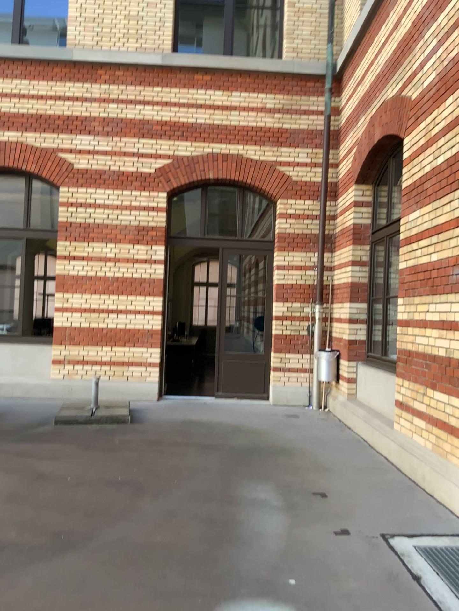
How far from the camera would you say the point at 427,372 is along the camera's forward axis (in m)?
4.23

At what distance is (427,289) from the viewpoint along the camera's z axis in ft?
14.1

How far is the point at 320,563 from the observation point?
2.80 meters

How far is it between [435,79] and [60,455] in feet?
15.2

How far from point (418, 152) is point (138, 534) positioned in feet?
12.5

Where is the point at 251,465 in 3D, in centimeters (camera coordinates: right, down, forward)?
(18, 145, 454)

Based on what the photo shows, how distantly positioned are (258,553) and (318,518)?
66 cm

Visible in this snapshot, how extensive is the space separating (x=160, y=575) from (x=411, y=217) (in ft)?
11.8

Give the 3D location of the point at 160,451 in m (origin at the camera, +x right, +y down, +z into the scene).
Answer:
(-0.68, 1.42, 4.88)

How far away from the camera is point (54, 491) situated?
3.76 m

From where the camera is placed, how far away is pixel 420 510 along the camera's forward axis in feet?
11.6

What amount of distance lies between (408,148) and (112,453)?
12.9 ft

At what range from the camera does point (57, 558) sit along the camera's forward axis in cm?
279

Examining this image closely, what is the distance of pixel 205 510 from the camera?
3.50 m

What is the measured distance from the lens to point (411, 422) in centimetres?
453

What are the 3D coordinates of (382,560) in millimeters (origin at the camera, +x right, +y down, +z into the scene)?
(847, 1436, 2828)

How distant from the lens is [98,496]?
3.70 meters
